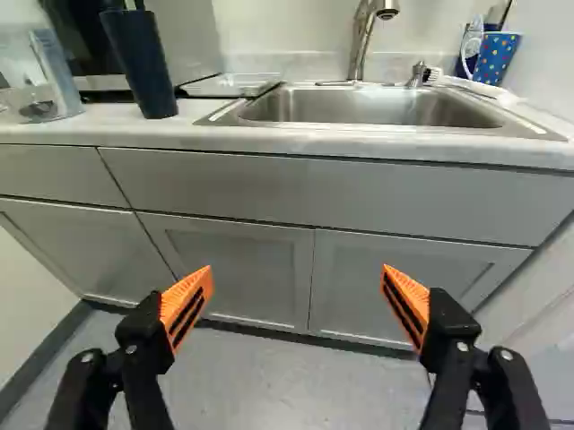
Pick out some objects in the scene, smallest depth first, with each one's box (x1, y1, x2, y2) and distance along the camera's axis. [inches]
dark blue cup: [100, 9, 178, 119], 13.7 in
gray cabinet: [100, 148, 574, 246], 15.2 in
blue polka dot cup: [473, 31, 522, 86], 21.5 in
black microwave: [39, 0, 223, 90], 23.0 in
metal faucet: [347, 0, 400, 82], 23.6 in
gray cabinet: [138, 213, 313, 331], 26.1 in
metal faucet: [405, 60, 427, 88], 26.7 in
gray cabinet: [309, 230, 531, 348], 27.0 in
gray cabinet: [0, 199, 173, 305], 28.1 in
stainless steel sink: [196, 84, 561, 139], 28.1 in

